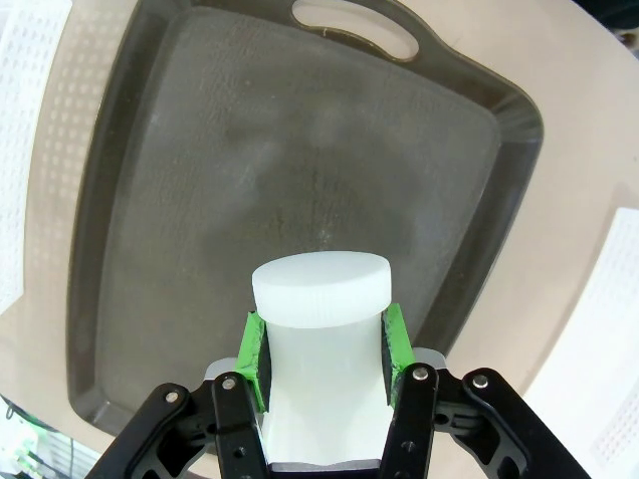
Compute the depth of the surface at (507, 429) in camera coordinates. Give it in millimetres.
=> 75 mm or so.
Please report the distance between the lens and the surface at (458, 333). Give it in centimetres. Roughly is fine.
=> It's 25 cm away.
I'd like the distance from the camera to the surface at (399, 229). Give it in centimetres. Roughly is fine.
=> 25 cm from the camera.
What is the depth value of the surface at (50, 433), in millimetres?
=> It's 470 mm away.
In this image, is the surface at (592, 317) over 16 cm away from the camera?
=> yes
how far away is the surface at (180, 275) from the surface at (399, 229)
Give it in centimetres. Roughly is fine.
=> 16 cm or so.
